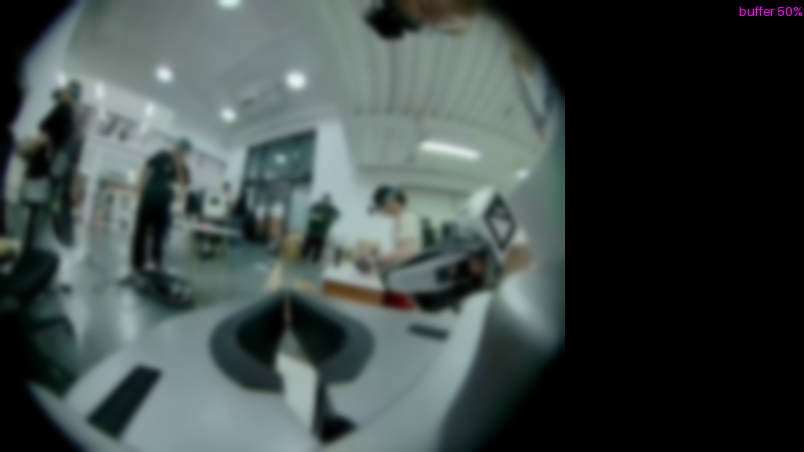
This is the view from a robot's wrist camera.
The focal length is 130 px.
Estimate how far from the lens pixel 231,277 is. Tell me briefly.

Somewhere near 1.66 m.

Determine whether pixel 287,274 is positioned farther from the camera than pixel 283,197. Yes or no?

No.

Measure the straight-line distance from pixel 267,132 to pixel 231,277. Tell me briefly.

Just about 5.47 m.

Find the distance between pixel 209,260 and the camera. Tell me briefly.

About 2.13 m from the camera.

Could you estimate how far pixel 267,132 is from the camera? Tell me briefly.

Around 4.81 m.

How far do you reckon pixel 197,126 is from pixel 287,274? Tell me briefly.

I'd say 7.00 m.

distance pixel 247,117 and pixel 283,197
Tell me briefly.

That's roughly 3.92 m.

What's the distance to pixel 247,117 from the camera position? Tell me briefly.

Depth: 4.70 m.

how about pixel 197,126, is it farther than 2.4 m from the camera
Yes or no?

Yes.

